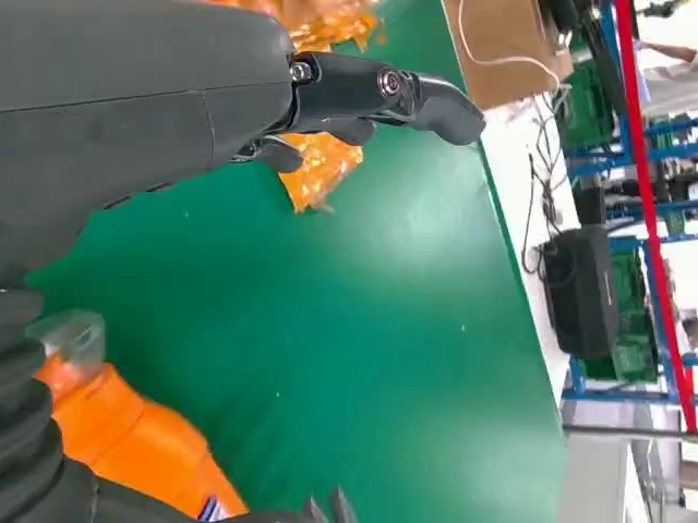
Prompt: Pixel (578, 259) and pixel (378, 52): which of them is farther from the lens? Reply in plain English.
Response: Between pixel (578, 259) and pixel (378, 52), the object deeper in the scene is pixel (578, 259).

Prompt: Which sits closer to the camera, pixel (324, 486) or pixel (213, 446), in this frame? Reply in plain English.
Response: Measured from the camera, the closer of pixel (324, 486) and pixel (213, 446) is pixel (213, 446).

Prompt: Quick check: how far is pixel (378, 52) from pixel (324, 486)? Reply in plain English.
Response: The 3D distance between pixel (378, 52) and pixel (324, 486) comes to 43.8 cm.

